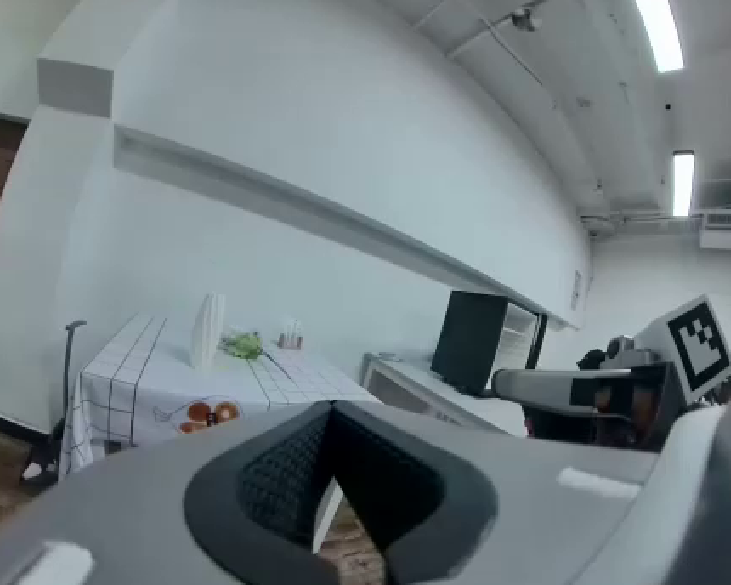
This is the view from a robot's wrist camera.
### Who is nearer to the camera, pixel (189, 135) or pixel (164, 244)?
pixel (189, 135)

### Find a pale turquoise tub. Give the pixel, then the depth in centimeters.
not in view

### What is the depth value of the vase?
58.4 cm

### what is distance of pixel (412, 193) to the camera
144.1 cm

